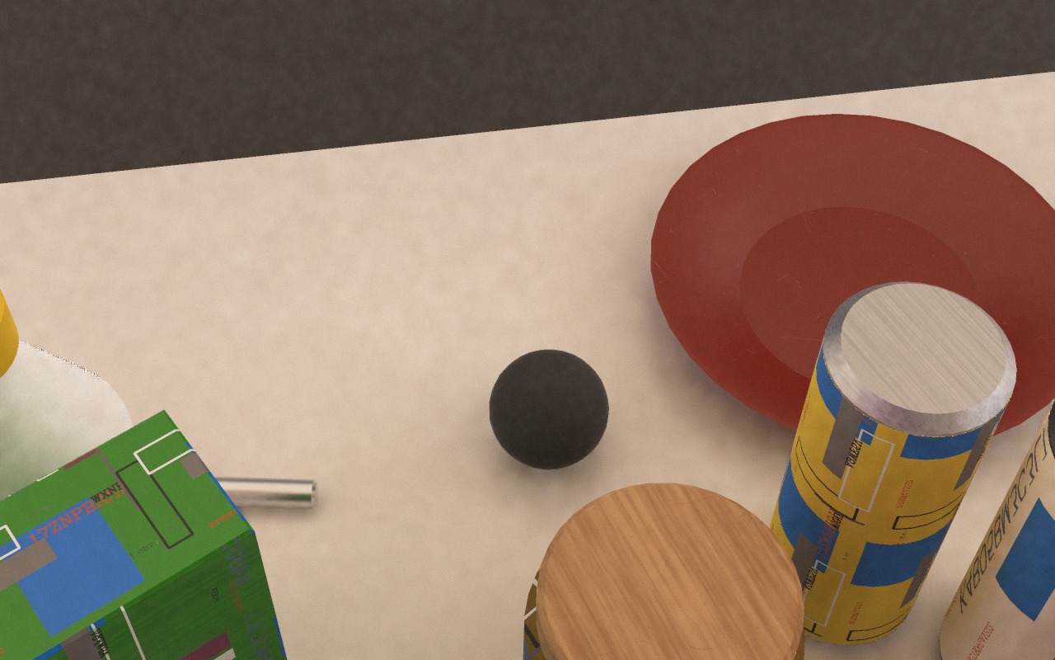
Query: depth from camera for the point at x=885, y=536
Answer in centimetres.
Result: 44.0 centimetres or so.
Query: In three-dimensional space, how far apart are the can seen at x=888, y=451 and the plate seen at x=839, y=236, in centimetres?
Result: The distance is about 21.5 centimetres.
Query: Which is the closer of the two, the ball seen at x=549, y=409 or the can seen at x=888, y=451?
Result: It's the can.
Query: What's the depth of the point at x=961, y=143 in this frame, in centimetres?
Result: Maybe 61.8 centimetres.
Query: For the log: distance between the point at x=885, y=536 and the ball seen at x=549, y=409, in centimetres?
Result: Estimated: 12.6 centimetres.
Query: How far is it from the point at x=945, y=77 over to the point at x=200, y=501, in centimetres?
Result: I'd say 97.3 centimetres.
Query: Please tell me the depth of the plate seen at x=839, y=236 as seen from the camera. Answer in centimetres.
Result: 60.9 centimetres from the camera.
